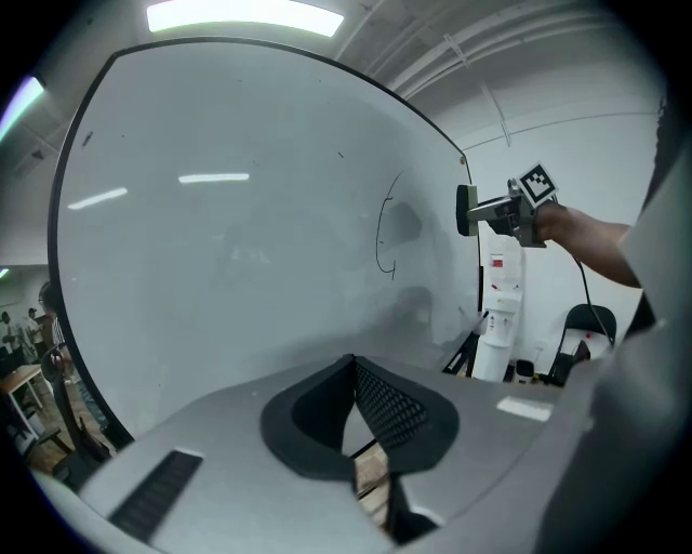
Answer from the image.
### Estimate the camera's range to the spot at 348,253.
24.6 centimetres.

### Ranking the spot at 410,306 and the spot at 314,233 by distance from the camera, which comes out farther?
The spot at 410,306.

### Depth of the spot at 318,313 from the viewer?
22.2 centimetres.

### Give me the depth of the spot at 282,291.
19.3 centimetres.

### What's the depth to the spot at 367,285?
27.0 centimetres.

